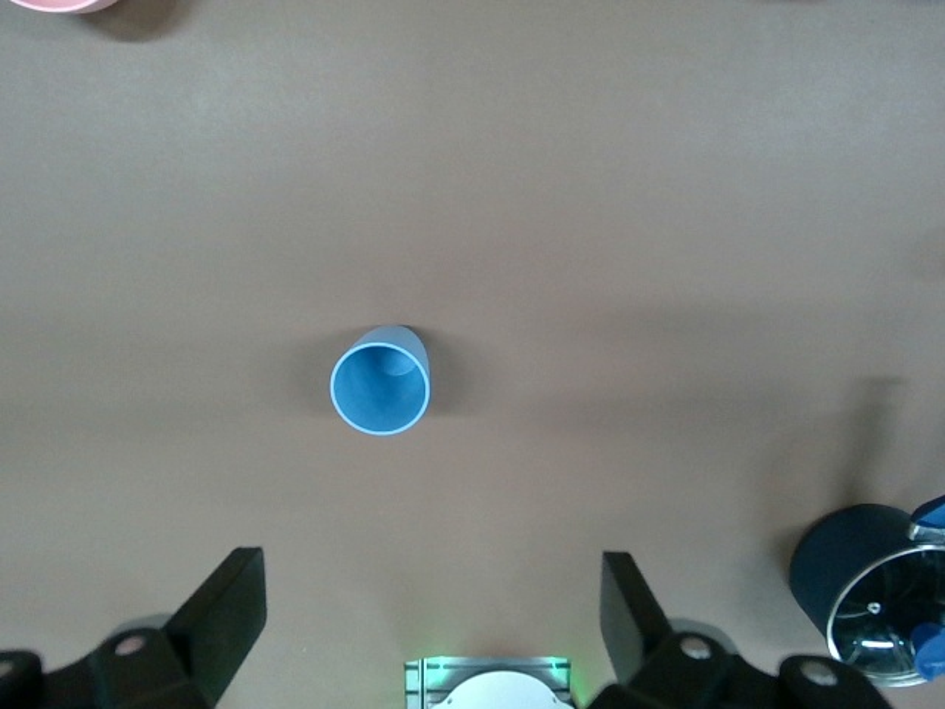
In this image, the blue cup at pixel (x=381, y=375) sits on the gripper's left.
The blue cup at pixel (x=381, y=375) sits 54.1 cm from the camera.
